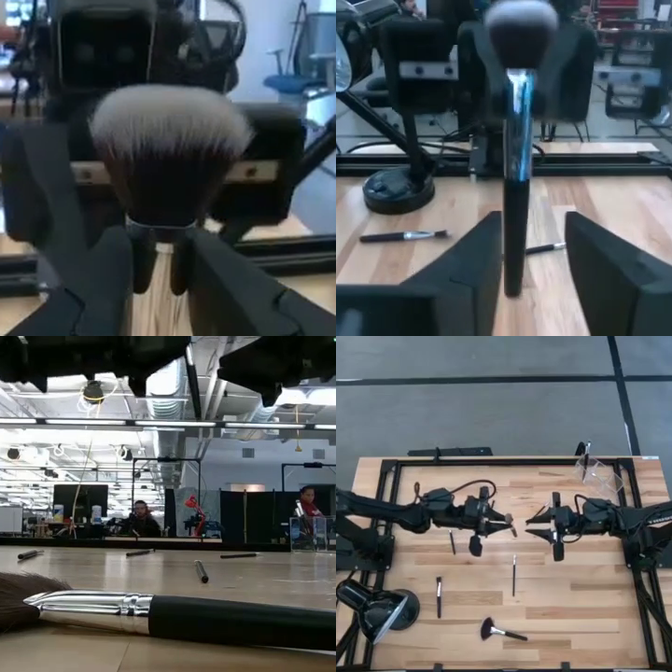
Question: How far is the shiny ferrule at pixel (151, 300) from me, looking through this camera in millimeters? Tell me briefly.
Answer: Close to 106 millimetres.

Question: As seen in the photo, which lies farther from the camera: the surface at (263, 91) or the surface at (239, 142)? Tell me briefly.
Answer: Looks like the surface at (263, 91).

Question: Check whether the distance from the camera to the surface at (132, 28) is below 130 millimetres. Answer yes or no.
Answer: no

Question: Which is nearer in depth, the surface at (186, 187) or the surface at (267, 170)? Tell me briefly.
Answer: The surface at (186, 187) is nearer the lens.

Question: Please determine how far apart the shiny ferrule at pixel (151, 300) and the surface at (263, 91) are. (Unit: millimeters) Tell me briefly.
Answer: Around 4320 millimetres, point to point.

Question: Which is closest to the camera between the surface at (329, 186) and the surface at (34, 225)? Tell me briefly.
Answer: The surface at (34, 225) is closer.

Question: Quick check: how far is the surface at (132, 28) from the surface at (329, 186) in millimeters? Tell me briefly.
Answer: Just about 3310 millimetres.

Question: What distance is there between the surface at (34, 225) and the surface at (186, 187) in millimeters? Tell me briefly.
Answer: Close to 122 millimetres.

